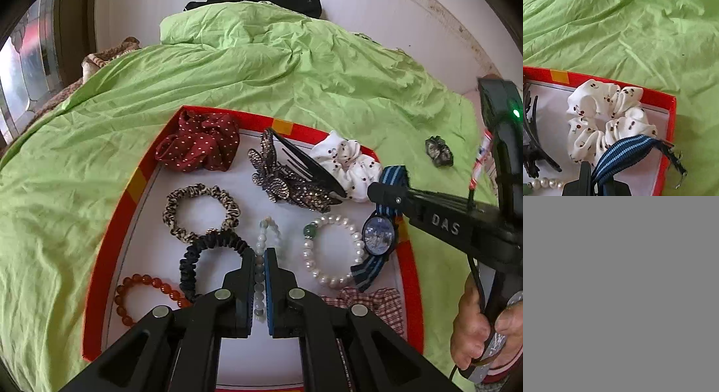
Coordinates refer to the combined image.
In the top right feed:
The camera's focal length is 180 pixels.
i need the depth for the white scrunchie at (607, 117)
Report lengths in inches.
6.3 inches
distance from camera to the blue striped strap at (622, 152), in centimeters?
10.1 centimeters
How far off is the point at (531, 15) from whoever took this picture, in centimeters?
34.0 centimeters
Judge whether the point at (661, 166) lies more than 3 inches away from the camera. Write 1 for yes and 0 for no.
1
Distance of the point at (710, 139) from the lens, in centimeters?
17.6 centimeters
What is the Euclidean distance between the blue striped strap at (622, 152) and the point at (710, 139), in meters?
0.122 meters
